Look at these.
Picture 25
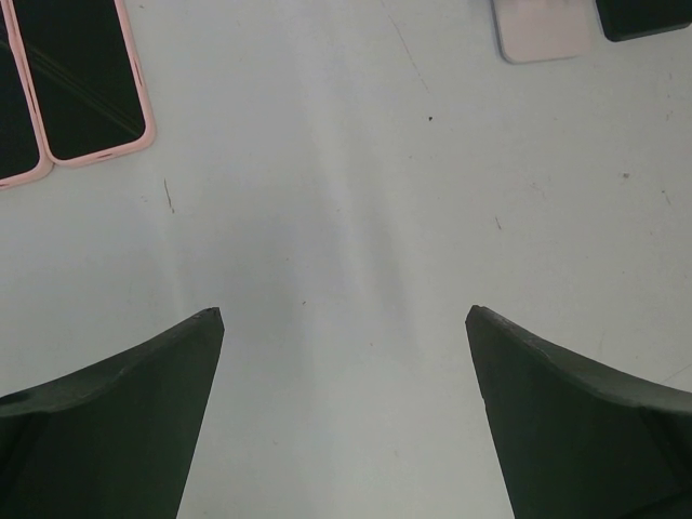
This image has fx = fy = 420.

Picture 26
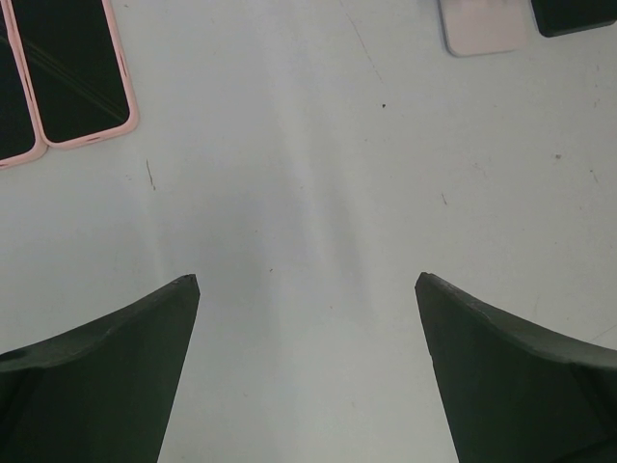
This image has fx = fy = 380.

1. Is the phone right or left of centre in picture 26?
left
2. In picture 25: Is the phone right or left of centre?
left
